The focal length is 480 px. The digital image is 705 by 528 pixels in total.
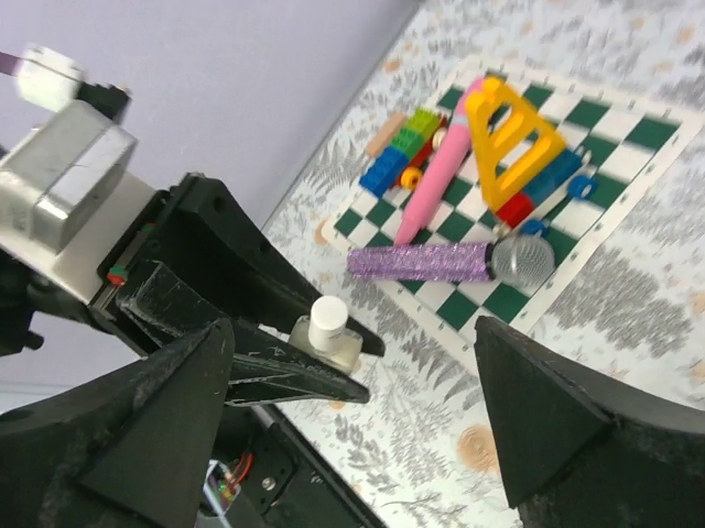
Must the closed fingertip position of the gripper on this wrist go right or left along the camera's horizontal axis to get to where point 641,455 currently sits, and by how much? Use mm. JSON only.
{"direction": "right", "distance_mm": 39}

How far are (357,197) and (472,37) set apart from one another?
288mm

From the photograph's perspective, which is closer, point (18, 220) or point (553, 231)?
point (18, 220)

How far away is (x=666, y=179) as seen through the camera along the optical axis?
17.57 inches

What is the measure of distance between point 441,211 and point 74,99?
46.2 cm

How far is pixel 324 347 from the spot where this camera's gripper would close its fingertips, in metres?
0.078

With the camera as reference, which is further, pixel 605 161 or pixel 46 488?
pixel 605 161

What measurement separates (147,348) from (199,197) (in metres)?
0.072

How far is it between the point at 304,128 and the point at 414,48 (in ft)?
0.747

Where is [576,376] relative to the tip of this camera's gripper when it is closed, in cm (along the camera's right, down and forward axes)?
(4.4, 0.2, -5.6)

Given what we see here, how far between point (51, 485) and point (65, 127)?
0.428 ft

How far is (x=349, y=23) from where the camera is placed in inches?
32.42

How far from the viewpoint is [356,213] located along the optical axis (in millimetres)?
666

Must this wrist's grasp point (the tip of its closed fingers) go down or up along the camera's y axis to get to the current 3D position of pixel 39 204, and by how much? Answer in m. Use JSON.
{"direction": "up", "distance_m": 0.038}

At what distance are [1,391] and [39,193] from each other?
0.401 m

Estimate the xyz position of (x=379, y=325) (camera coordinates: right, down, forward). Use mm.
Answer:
(32, 72, 563)

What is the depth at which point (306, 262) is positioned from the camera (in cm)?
68.4

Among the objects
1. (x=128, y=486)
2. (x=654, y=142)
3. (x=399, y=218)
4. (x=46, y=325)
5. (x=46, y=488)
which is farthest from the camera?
(x=46, y=325)

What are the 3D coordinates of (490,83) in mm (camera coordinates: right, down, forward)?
(113, -148, 388)

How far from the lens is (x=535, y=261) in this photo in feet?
1.452

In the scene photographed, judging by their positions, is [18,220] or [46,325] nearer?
[18,220]

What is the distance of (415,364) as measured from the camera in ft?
1.683

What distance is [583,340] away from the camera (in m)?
0.427

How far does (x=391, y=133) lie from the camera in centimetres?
67.9

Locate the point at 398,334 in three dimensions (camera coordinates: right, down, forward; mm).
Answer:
(52, 81, 542)

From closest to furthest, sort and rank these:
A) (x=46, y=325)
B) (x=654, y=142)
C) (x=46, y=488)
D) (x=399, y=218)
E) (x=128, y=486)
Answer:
1. (x=46, y=488)
2. (x=128, y=486)
3. (x=654, y=142)
4. (x=399, y=218)
5. (x=46, y=325)

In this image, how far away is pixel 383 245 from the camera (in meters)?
0.608
